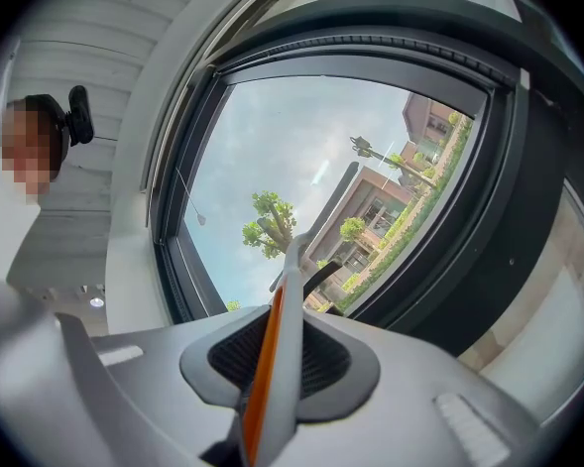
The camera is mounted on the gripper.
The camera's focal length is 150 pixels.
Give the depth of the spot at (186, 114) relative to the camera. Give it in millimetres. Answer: 405
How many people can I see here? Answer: One
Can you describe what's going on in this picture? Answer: A wide, fisheye-like view looks past a grey gripper with an orange strip toward a large dark-framed opening. Through it there are trees, hedges, brick-coloured buildings and a cloudy sky. At the left edge, part of a person with a blurred-out face can be seen.
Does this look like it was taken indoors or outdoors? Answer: Indoors, looking outside
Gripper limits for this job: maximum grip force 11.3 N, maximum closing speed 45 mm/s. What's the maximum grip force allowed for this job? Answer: 11.3 N
